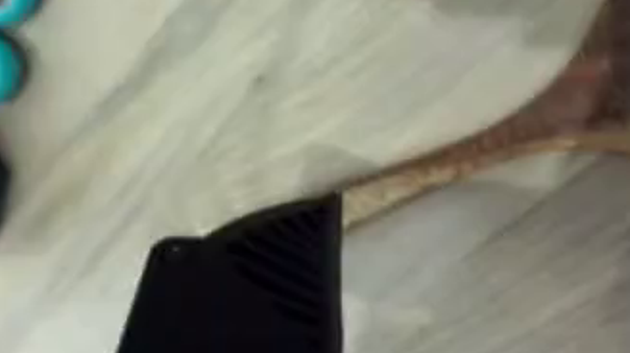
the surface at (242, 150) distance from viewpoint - 26.4 centimetres
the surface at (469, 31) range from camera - 21.9 centimetres
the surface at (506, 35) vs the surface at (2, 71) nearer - the surface at (506, 35)
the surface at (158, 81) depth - 27.3 centimetres
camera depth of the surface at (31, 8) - 28.3 centimetres
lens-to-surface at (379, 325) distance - 25.7 centimetres
